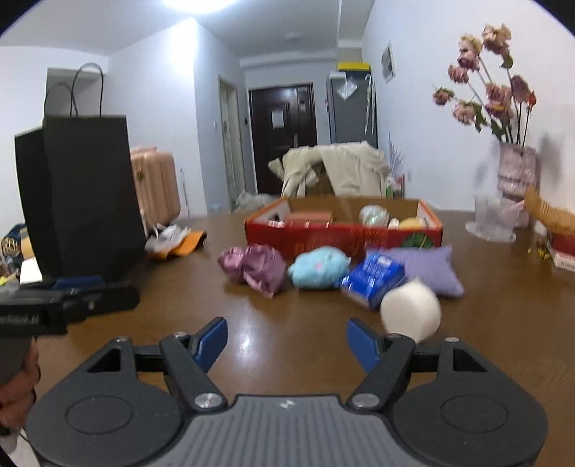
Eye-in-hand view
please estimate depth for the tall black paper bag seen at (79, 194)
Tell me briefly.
Roughly 0.342 meters.
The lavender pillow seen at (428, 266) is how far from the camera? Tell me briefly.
0.330 meters from the camera.
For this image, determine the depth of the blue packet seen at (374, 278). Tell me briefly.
Estimated at 0.322 meters.
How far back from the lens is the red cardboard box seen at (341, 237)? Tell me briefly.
It's 0.415 meters away.
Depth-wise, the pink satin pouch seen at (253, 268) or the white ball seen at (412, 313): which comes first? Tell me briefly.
The nearer one is the white ball.
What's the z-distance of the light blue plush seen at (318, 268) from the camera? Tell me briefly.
Around 0.362 meters.
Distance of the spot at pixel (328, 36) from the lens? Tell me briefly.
Around 2.937 meters.
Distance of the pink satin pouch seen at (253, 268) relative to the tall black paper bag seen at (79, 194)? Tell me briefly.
Straight line: 0.333 meters.
